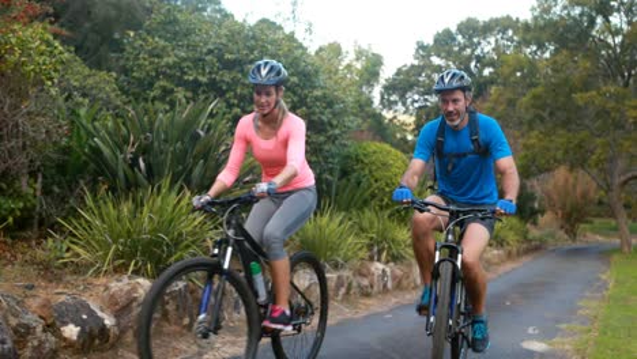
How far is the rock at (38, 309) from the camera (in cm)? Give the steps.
Endpoints: (26, 298), (53, 321)
True span ~ 24.8 cm
Apparent span = sqrt((53 - 26)**2 + (321 - 298)**2) = 35 px
Focal length ~ 700 px
Depth = focal length * true span / apparent span = 700 * 24.8 / 35 = 496.0 cm
